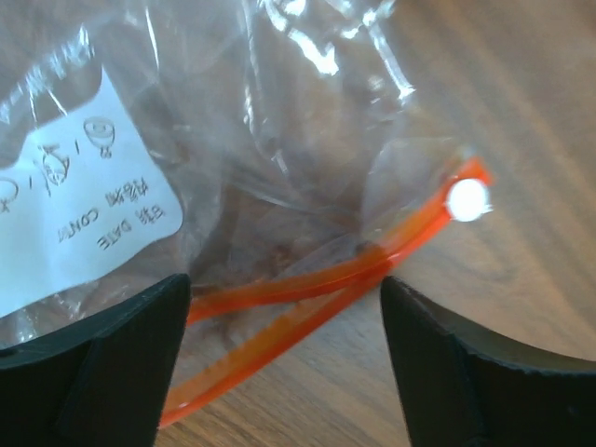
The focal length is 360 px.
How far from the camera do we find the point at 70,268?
14.6 centimetres

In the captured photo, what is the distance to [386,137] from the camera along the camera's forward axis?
5.61 inches

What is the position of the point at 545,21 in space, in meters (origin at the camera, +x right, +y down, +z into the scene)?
(0.089, -0.075, 0.132)

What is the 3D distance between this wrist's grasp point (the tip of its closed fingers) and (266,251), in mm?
17

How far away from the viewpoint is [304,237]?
0.501ft

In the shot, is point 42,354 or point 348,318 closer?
point 42,354

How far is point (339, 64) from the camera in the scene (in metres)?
0.136

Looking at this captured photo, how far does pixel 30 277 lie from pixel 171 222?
6.1cm

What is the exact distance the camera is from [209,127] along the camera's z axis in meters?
0.141

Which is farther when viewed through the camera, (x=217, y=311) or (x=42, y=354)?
(x=217, y=311)

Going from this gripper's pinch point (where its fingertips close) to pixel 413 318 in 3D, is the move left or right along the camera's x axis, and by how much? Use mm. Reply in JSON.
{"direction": "right", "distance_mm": 41}

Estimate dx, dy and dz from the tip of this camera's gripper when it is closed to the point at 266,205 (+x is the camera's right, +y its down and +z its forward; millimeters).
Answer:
(-7, -33, 1)

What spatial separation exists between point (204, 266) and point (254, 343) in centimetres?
4.0

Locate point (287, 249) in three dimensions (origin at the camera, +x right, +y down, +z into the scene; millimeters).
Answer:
(-7, 10, 154)

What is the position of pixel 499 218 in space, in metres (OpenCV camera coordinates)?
(0.082, -0.003, 0.151)

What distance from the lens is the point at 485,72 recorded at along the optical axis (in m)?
0.136

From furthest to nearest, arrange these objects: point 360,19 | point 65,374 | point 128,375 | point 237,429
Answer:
1. point 237,429
2. point 360,19
3. point 128,375
4. point 65,374

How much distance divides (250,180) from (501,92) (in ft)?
0.339

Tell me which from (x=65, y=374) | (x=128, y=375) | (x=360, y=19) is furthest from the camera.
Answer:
(x=360, y=19)

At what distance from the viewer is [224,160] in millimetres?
145

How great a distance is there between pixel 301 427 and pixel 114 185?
5.56 inches

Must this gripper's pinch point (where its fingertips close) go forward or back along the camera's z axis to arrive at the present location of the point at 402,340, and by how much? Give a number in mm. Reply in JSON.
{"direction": "back", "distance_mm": 39}

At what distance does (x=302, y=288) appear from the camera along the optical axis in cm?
14.8

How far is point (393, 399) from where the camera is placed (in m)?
0.114

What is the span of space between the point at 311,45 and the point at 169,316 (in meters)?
0.110

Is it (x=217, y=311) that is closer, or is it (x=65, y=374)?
(x=65, y=374)

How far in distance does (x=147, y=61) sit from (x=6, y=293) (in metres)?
0.109
